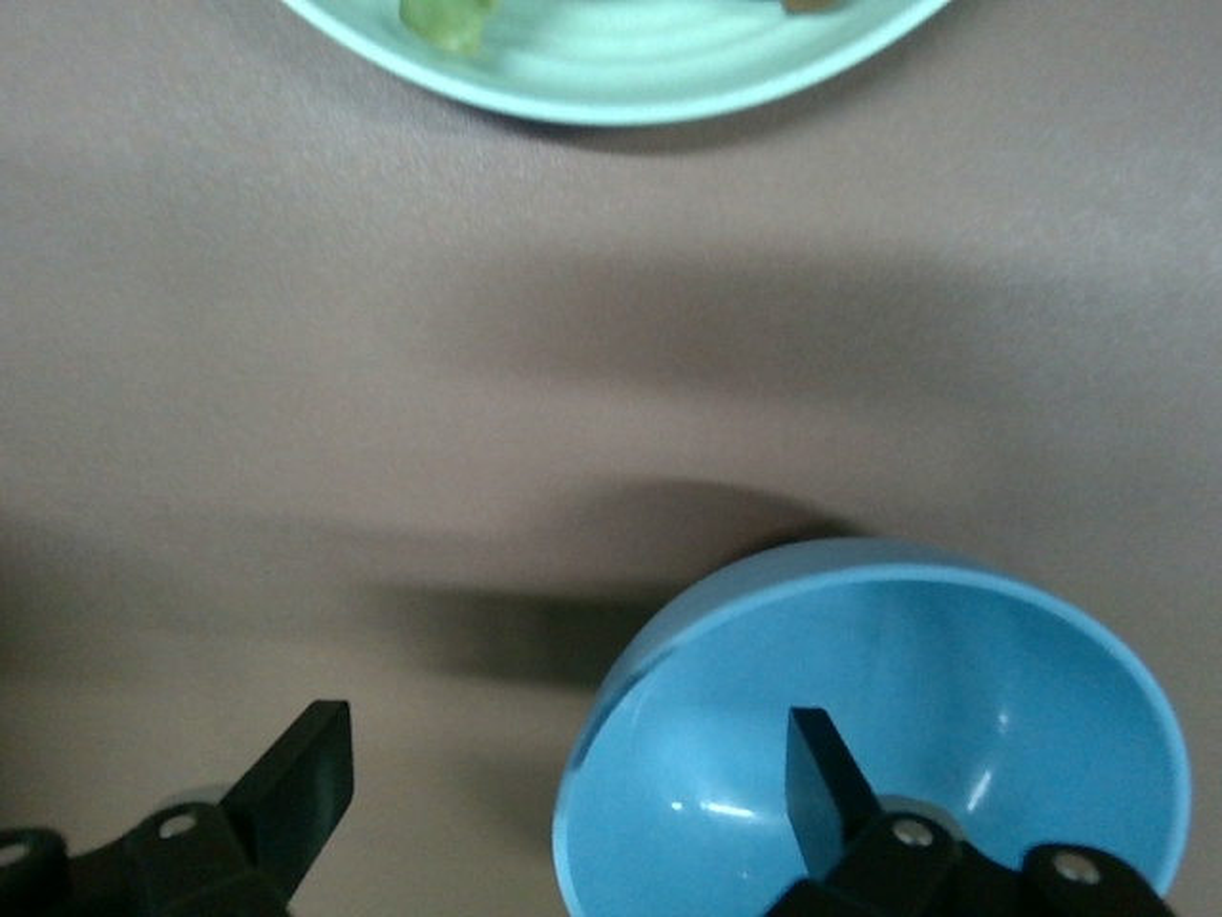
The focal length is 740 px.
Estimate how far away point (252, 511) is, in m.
0.197
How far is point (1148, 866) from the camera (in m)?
0.158
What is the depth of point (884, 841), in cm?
10.3
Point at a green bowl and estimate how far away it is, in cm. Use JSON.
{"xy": [566, 62], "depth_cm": 15.2}
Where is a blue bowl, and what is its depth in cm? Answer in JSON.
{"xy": [982, 702], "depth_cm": 19.3}
